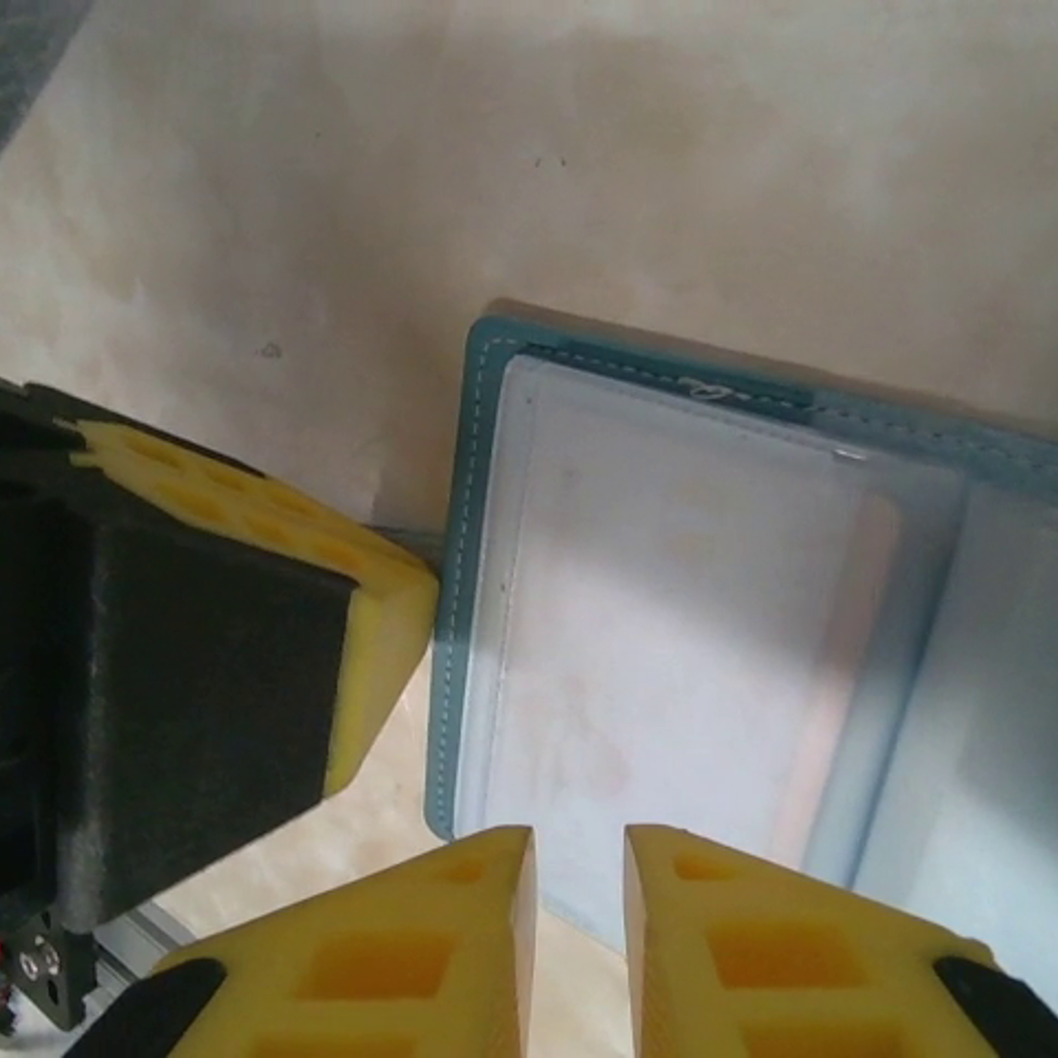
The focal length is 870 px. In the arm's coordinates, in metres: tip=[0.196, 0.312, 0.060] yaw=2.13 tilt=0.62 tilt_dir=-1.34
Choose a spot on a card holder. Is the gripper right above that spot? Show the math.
Card holder: at (708, 618)
Spot straight below the gripper: (737, 718)
Gap right in the image ≈ -0.005 m
Gap up in the image ≈ 0.015 m
Image right, in the arm's axes = (cos(yaw), sin(yaw)) = (cos(2.13), sin(2.13)) = (-0.531, 0.848)
Image up, in the arm's axes = (-sin(yaw), cos(yaw)) = (-0.848, -0.531)
Move = gap right × image right + gap up × image up = -0.005 × (-0.531, 0.848) + 0.015 × (-0.848, -0.531) = (-0.010, -0.012) m
Target = tip + move = (0.196, 0.312) + (-0.010, -0.012) = (0.186, 0.300) m
Distance to move = √((-0.010)² + (-0.012)²) = 0.016 m
Lined up (within 0.02 m)? 0.016 < 0.02, so yes
